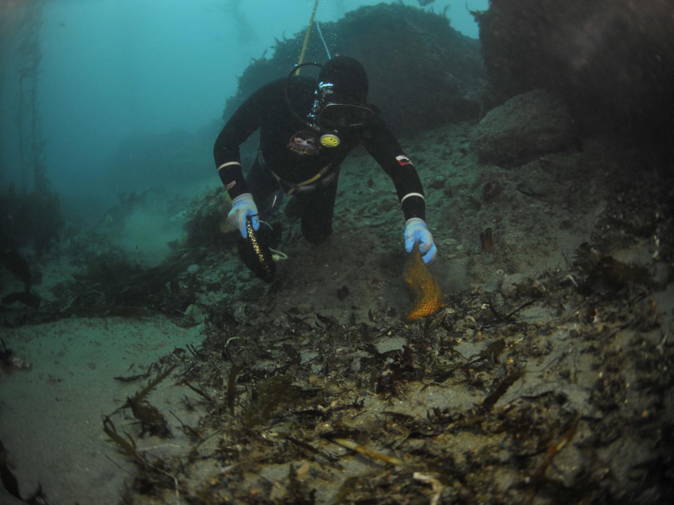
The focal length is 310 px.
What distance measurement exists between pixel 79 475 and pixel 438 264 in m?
3.54

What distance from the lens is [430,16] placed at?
11.1m

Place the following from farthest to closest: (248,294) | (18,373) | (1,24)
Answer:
(1,24)
(248,294)
(18,373)

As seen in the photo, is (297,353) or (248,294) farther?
(248,294)

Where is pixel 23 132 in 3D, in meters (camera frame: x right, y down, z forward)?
(-16.68, -6.39, 16.79)

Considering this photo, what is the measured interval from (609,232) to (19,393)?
392 centimetres

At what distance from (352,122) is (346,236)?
169 cm

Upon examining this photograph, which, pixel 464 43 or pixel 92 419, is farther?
pixel 464 43

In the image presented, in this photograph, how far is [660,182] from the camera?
8.36 feet

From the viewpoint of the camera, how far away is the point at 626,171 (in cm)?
327

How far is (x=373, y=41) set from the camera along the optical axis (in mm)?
9468

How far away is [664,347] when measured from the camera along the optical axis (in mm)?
1262

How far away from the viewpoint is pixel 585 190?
366 centimetres

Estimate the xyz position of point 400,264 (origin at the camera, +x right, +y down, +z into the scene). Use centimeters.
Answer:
(83, 15, 406)

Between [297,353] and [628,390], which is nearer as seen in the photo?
[628,390]

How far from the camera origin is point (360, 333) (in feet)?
8.86

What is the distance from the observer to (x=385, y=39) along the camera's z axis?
9276mm

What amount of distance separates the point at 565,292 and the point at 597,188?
7.46ft

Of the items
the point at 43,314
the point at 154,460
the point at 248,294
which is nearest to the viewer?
the point at 154,460

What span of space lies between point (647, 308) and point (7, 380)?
3.30m

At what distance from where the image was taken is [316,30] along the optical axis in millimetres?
10801

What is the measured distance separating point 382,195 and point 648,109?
357cm

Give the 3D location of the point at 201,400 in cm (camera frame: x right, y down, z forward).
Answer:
(-81, 89, 188)
